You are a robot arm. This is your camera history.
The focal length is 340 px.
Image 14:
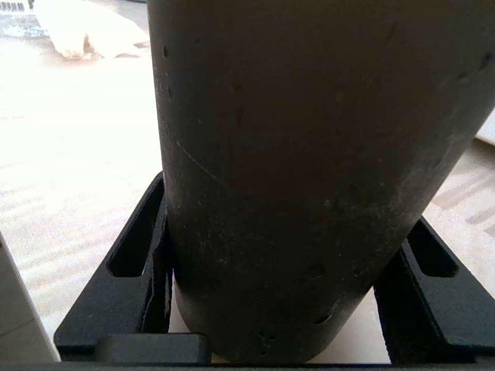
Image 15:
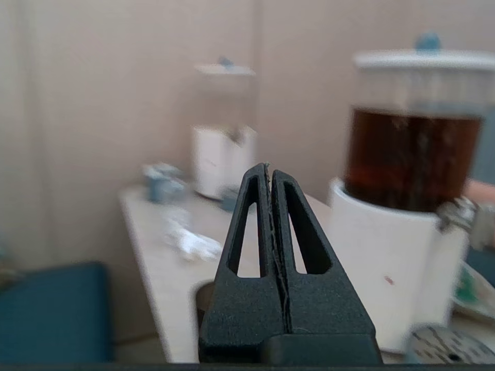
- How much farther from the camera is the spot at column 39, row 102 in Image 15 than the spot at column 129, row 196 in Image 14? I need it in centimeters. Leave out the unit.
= 92.6
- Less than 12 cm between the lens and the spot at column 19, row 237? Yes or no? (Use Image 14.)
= no
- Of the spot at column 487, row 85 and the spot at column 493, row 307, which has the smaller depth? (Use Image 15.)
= spot at column 487, row 85
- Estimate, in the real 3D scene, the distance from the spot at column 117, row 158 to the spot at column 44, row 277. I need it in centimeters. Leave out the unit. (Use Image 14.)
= 9.7
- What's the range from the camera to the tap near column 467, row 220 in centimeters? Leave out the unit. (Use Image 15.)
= 45.3
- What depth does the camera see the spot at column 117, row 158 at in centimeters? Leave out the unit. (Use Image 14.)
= 21.7
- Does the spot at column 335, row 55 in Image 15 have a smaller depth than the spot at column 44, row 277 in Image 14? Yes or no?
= no
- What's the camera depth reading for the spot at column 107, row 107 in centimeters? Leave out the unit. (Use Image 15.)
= 122.2
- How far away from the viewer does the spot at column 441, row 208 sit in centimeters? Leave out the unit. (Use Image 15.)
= 48.1
